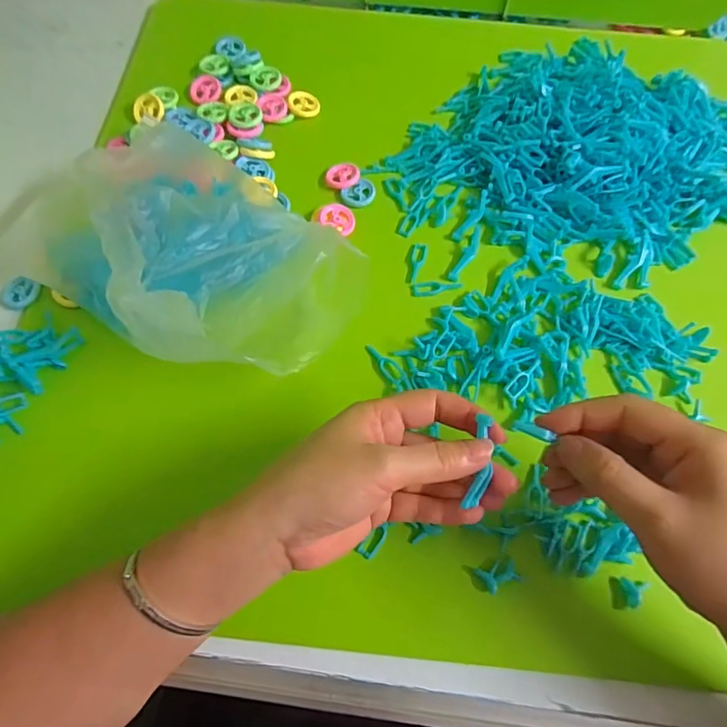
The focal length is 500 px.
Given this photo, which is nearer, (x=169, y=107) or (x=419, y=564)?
(x=419, y=564)

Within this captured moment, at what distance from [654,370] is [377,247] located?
23.3 centimetres

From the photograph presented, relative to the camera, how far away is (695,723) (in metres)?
0.268

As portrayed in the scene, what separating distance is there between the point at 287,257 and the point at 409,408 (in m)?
0.152

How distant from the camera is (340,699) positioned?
0.918 feet

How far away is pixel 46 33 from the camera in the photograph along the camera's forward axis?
531mm

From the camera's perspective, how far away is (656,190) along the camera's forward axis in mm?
419

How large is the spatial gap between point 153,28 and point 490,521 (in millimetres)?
531

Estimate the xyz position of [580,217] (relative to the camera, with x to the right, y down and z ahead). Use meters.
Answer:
(0.179, -0.118, 0.417)

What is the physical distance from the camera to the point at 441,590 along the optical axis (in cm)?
30.7

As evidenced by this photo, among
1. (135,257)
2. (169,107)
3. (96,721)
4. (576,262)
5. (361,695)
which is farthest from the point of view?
(169,107)

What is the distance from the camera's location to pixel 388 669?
0.286 m

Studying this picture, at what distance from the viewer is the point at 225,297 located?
1.140 feet

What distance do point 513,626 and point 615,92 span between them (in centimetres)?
43.7

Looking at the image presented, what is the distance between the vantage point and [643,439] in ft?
0.803

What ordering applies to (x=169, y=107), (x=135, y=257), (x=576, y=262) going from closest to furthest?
1. (x=135, y=257)
2. (x=576, y=262)
3. (x=169, y=107)

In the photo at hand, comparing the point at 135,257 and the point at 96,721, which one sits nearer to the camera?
the point at 96,721

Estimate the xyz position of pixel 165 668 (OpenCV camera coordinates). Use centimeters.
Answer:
(-10.4, 16.0, 25.2)

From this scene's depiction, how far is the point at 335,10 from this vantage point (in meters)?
0.529

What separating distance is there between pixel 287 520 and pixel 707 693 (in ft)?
0.896

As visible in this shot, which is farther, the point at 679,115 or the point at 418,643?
the point at 679,115

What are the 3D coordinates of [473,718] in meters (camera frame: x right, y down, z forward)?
(0.065, 0.211, 0.279)

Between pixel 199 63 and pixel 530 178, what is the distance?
319mm
